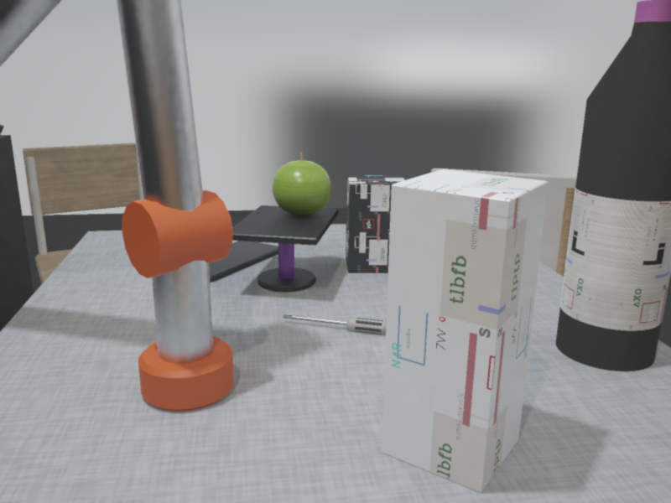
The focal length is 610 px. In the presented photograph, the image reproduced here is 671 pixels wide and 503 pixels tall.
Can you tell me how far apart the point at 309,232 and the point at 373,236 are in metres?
0.125

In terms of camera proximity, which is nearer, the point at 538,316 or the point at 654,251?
the point at 654,251

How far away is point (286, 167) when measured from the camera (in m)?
0.734

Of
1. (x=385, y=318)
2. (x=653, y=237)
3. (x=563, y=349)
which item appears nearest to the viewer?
(x=653, y=237)

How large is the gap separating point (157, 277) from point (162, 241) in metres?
0.043

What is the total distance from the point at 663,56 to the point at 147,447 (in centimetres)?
49.3

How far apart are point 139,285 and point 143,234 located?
32.0 cm

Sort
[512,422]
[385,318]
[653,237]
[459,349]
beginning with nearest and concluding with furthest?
[459,349] < [512,422] < [653,237] < [385,318]

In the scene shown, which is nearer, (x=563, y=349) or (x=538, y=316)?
(x=563, y=349)

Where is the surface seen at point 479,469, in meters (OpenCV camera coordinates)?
(0.091, 0.138, 0.386)

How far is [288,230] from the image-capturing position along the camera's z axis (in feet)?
2.271

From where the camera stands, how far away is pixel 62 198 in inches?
89.03

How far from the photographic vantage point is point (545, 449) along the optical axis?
0.434 meters

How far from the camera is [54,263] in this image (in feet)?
7.130

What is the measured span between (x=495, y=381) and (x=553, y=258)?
1.543 meters

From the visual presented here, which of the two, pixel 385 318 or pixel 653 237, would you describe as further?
pixel 385 318

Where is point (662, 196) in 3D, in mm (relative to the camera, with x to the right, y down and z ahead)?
(267, -45, 500)

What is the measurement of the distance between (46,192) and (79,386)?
76.34 inches

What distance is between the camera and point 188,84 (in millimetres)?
444

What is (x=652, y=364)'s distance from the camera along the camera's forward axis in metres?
0.559

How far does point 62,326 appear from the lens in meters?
0.626

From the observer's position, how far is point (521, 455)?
1.403ft

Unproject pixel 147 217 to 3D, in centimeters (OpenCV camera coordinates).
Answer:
(-13.3, -2.4, 43.4)
